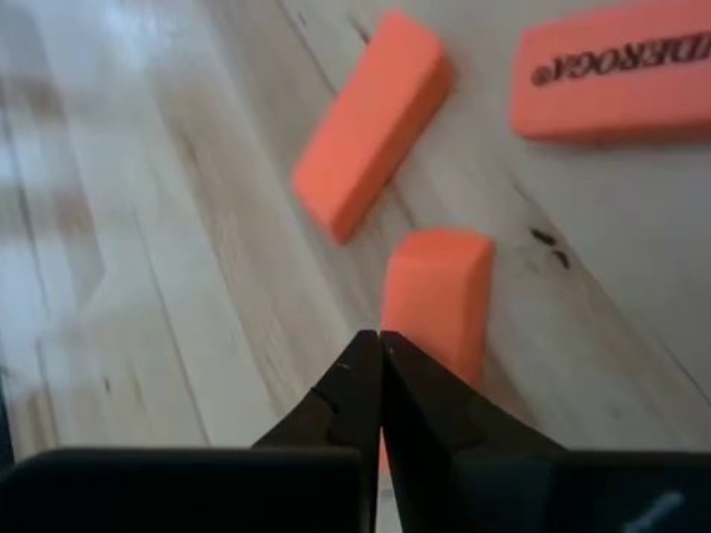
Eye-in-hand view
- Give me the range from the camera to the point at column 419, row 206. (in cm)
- About 12.2 centimetres from the camera.
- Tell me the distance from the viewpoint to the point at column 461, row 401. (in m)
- It's roughly 0.071 metres from the lens.
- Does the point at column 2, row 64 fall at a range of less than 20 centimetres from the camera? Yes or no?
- no
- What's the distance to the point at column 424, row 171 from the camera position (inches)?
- Around 4.7 inches.
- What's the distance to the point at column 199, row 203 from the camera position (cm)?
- Estimated at 18.7 centimetres.
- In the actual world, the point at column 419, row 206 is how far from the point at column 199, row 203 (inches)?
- roughly 4.0 inches
